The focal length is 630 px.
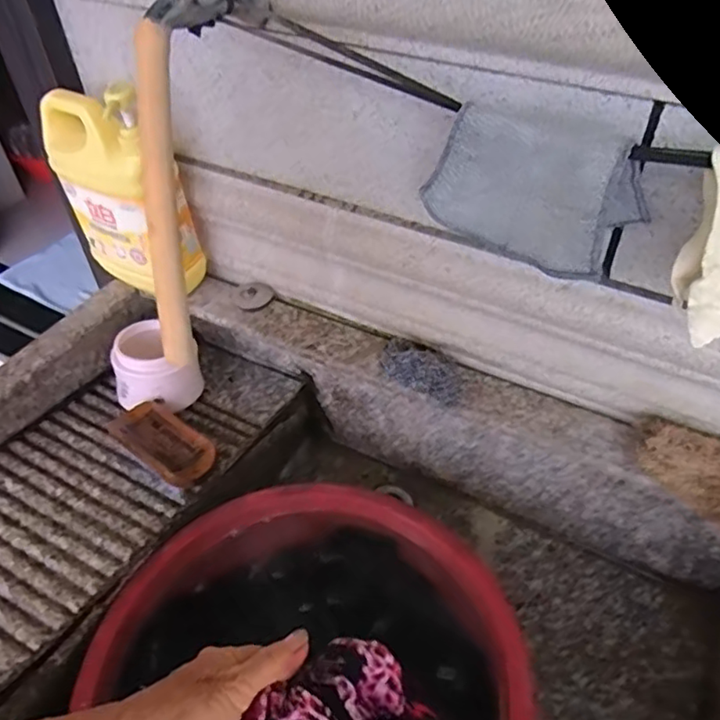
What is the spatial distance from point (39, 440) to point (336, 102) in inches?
19.07

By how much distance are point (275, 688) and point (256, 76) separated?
506mm

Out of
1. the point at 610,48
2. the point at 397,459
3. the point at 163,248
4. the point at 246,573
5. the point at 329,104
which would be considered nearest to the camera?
the point at 610,48

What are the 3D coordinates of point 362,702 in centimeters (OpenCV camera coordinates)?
(0.2, 21.1, 38.5)

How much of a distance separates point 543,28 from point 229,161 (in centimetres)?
35.8

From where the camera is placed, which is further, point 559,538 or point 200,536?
point 559,538

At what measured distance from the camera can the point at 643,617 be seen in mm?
678

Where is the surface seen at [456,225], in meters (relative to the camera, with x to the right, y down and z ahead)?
(0.074, -0.103, 0.481)

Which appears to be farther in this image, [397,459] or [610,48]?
[397,459]

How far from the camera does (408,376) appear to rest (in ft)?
2.087

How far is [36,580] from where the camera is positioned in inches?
22.21

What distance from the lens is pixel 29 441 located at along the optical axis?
0.695 m

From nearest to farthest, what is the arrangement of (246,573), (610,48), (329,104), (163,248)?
(610,48), (163,248), (329,104), (246,573)

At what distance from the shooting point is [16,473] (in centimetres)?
65.6

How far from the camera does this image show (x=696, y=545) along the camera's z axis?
649mm

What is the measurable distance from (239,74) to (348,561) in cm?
47.7

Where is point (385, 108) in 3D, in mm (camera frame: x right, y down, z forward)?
(22, -213, 529)

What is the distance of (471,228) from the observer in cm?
47.7

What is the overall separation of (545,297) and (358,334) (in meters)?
0.228

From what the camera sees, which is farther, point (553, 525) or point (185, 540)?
point (553, 525)

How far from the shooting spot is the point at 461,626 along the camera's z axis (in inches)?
22.48

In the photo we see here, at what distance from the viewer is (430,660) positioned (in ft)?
1.839

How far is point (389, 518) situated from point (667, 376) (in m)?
0.293
